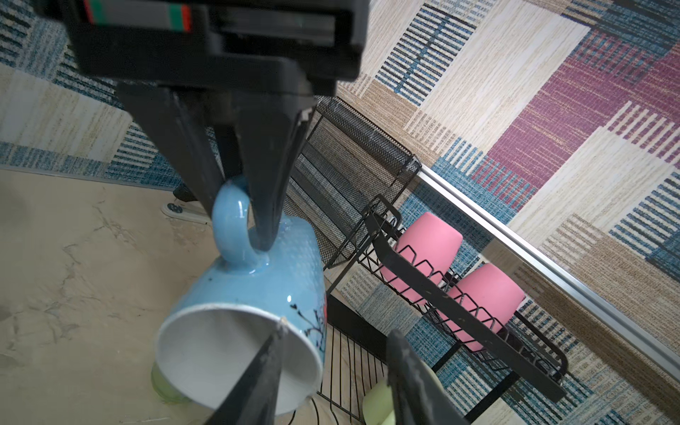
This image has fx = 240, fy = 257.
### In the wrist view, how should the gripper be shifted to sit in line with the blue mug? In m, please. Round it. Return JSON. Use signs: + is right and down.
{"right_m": -0.04, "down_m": -0.01}

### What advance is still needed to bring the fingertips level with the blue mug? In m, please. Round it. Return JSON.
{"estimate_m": 0.02}

